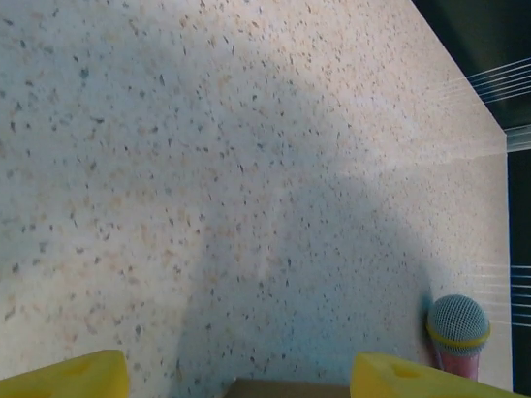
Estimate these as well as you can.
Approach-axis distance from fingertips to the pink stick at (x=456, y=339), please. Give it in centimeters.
roughly 19.6cm
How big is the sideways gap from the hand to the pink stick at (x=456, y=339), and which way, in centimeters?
right 20.0cm
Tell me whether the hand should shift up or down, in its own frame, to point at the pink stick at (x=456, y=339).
down
